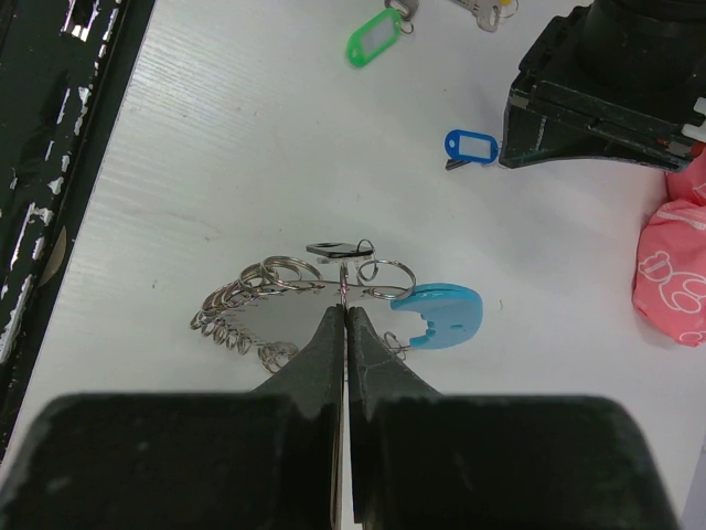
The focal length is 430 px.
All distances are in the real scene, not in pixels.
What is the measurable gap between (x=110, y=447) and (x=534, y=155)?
30.4 cm

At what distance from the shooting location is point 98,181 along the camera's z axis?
0.751 feet

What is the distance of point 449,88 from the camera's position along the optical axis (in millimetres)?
315

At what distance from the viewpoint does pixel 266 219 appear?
10.59 inches

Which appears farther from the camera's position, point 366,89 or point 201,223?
point 366,89

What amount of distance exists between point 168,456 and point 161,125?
0.246 metres

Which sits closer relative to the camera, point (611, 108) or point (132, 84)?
point (611, 108)

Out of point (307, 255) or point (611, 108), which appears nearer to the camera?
point (611, 108)

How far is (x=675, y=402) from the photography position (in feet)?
1.612

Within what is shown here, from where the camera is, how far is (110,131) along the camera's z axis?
0.229 metres

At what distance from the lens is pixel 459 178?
328 mm

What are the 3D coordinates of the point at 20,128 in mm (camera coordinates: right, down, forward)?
(-165, -68, 211)

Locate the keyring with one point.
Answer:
(263, 284)

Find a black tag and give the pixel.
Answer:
(337, 250)

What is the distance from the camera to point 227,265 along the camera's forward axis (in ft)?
0.860

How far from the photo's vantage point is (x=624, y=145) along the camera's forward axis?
22.5cm

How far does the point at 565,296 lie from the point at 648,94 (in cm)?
22.3

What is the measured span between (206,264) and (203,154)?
2.54 inches

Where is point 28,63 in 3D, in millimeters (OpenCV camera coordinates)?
(-160, -100, 210)
